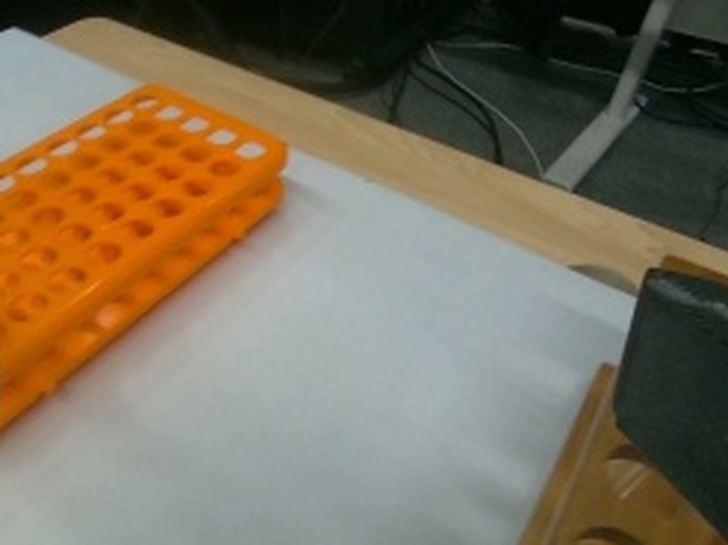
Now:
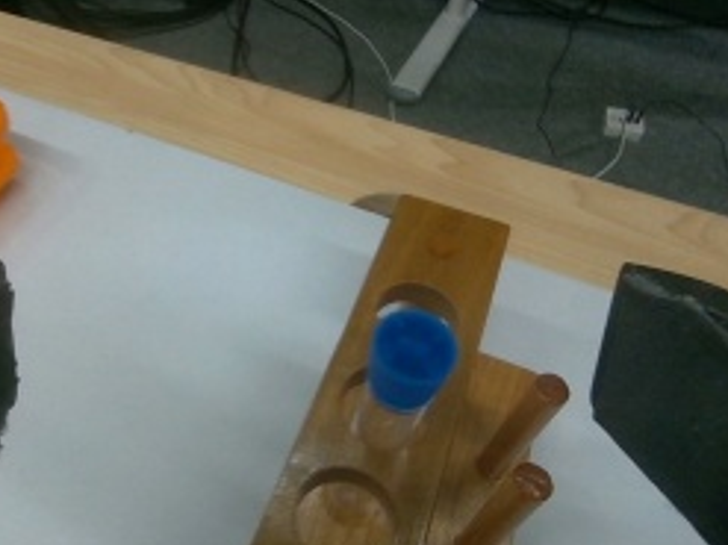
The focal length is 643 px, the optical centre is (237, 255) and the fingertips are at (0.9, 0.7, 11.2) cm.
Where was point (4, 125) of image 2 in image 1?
[284, 161]
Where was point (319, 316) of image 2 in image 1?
[550, 359]
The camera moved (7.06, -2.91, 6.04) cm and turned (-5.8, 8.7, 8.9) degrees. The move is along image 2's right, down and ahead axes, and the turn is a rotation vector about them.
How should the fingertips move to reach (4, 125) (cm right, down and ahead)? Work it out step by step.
In image 1: (284, 161)
Lens distortion: small
With the camera's turn undone = (284, 161) rotated by (5.8, -8.7, -8.9) degrees = (166, 94)
Parallax in x = 166 − 4 = 162 px
Pixels from centre = 166 − 237 = -71 px
Depth = (focal length × move right − pixels from centre × move ahead) ÷ parallax = (643 × 7.06 − (-71) × 6.04) ÷ 162 = (4539.58 − (-428.84)) ÷ 162 = 4968.42 ÷ 162 = 30.7 cm
Right of the camera = (x − centre x) × depth ÷ focal length = (4 − 237) × 30.7 ÷ 643 = -11.1 cm
Down from the camera = (y − centre y) × depth ÷ focal length = (125 − 255) × 30.7 ÷ 643 = -6.2 cm
From the fingertips = (right, down, depth) − fingertips = (-11.1, -6.2, 30.7) − (0.9, 0.7, 11.2) = (-12.0, -6.9, 19.5) cm
Between the fingers? no
